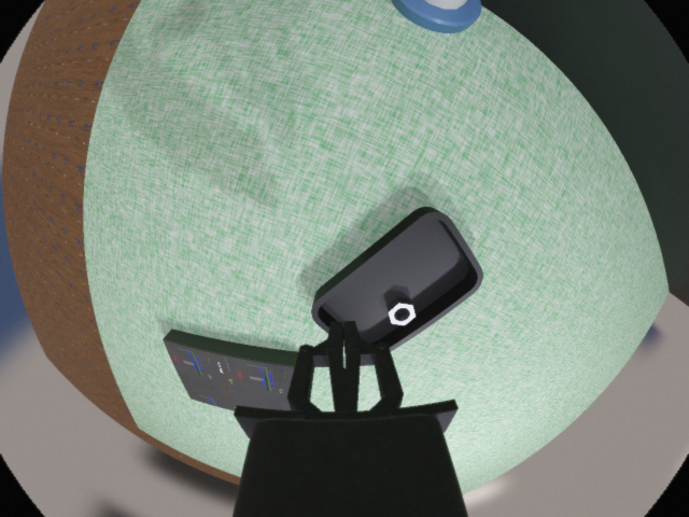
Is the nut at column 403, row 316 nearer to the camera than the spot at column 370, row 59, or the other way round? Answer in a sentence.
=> The nearer to the camera, of the spot at column 370, row 59 and the nut at column 403, row 316, is the spot at column 370, row 59.
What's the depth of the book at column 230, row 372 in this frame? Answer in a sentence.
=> The distance between the lens and the book at column 230, row 372 is 271 millimeters.
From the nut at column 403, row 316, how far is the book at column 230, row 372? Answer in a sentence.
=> In the real scene, the nut at column 403, row 316 and the book at column 230, row 372 are separated by 226 millimeters, point to point.
